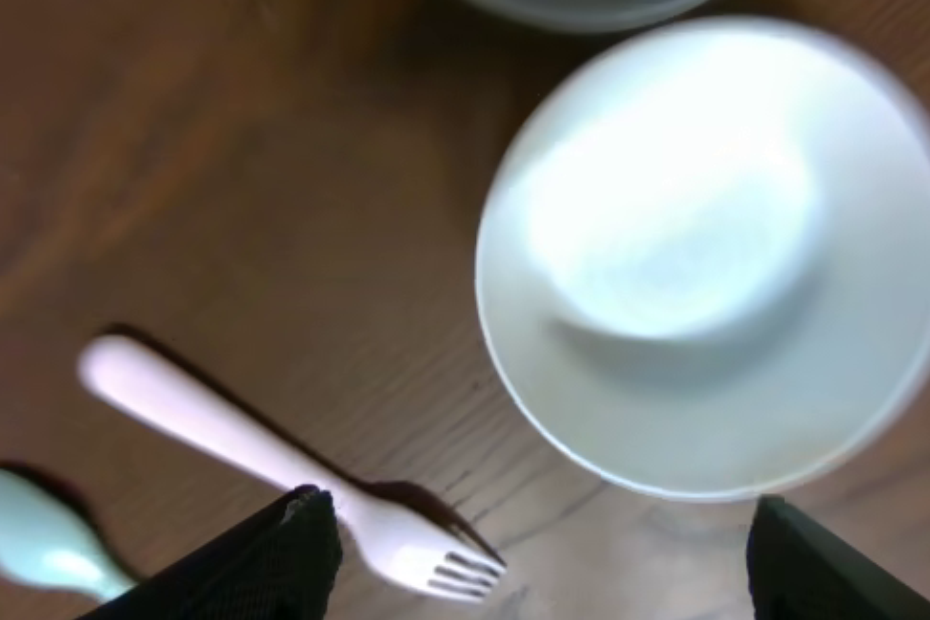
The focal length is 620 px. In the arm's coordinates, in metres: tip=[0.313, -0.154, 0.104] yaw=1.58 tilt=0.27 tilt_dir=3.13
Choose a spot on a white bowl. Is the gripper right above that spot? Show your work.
White bowl: pixel (722, 251)
Where the gripper would land: (533, 407)
Gap right in the picture: about 0.060 m
Gap up in the picture: about 0.039 m
Picture right, in the arm's axes = (cos(yaw), sin(yaw)) = (cos(1.58), sin(1.58)) = (-0.009, 1.000)
Picture up, in the arm's axes = (-sin(yaw), cos(yaw)) = (-1.000, -0.009)
Move = gap right * picture right + gap up * picture up = 0.060 * (-0.009, 1.000) + 0.039 * (-1.000, -0.009) = (-0.040, 0.060) m
New position = tip + move = (0.313, -0.154) + (-0.040, 0.060) = (0.273, -0.094) m
Distance to move = sqrt((-0.040)^2 + 0.060^2) = 0.072 m
Lined up (within 0.02 m)? 0.072 >= 0.02, so no
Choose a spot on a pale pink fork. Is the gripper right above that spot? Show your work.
Pale pink fork: pixel (255, 460)
Where the gripper would land: (533, 407)
Gap right in the picture: about -0.095 m
Gap up in the picture: about -0.033 m
Picture right, in the arm's axes = (cos(yaw), sin(yaw)) = (cos(1.58), sin(1.58)) = (-0.009, 1.000)
Picture up, in the arm's axes = (-sin(yaw), cos(yaw)) = (-1.000, -0.009)
Move = gap right * picture right + gap up * picture up = -0.095 * (-0.009, 1.000) + (-0.033) * (-1.000, -0.009) = (0.034, -0.095) m
New position = tip + move = (0.313, -0.154) + (0.034, -0.095) = (0.347, -0.249) m
Distance to move = sqrt(0.034^2 + (-0.095)^2) = 0.101 m
Lined up (within 0.02 m)? 0.101 >= 0.02, so no
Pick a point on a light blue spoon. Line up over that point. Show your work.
Light blue spoon: pixel (23, 534)
Where the gripper would land: (533, 407)
Gap right in the picture: about -0.178 m
Gap up in the picture: about -0.060 m
Picture right, in the arm's axes = (cos(yaw), sin(yaw)) = (cos(1.58), sin(1.58)) = (-0.009, 1.000)
Picture up, in the arm's axes = (-sin(yaw), cos(yaw)) = (-1.000, -0.009)
Move = gap right * picture right + gap up * picture up = -0.178 * (-0.009, 1.000) + (-0.060) * (-1.000, -0.009) = (0.062, -0.177) m
New position = tip + move = (0.313, -0.154) + (0.062, -0.177) = (0.375, -0.331) m
Distance to move = sqrt(0.062^2 + (-0.177)^2) = 0.188 m
Lined up to begin with (within 0.02 m)? 0.188 >= 0.02, so no
